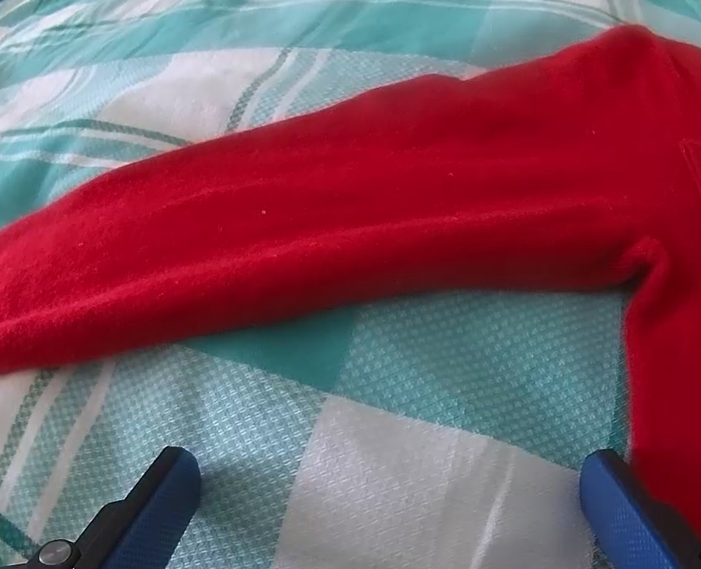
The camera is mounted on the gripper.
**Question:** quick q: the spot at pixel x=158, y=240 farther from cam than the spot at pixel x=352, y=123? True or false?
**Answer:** false

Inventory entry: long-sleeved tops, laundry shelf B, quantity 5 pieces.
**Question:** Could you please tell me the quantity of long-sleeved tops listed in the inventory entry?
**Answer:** 5 pieces

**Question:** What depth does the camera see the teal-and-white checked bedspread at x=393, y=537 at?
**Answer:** 0.088 m

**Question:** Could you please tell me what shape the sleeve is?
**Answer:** Long and tapering

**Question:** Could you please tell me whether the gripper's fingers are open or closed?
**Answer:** The gripper's fingers are open, with a wide gap between them.

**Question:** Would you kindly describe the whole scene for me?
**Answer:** A red garment lies spread out on a teal and white checked cloth, with one sleeve stretching across to the left. Two blue and black gripper fingers reach in from the bottom of the view.

